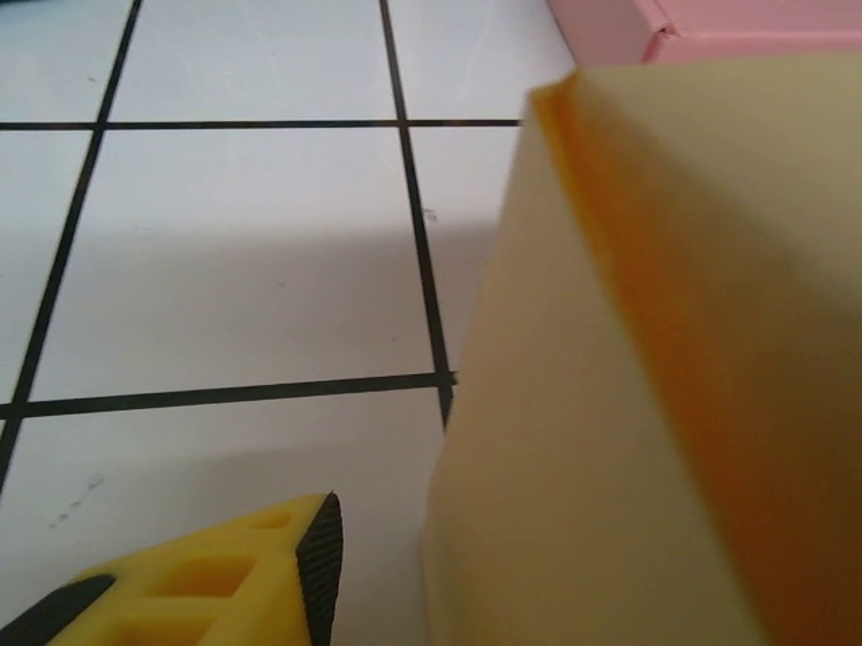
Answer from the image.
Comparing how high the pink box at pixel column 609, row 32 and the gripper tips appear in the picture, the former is higher.
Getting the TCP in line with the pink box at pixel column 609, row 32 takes 2 in right and 3 in up.
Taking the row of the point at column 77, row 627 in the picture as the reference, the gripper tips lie above it.
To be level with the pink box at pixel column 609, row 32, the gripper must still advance 6 in.
